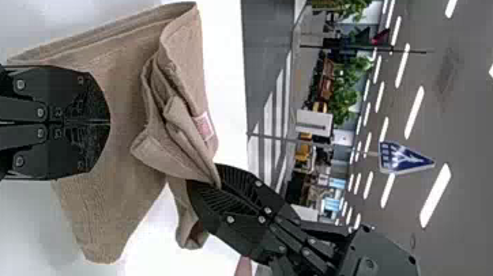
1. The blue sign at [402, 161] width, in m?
0.48
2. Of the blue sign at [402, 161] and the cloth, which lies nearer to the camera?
cloth
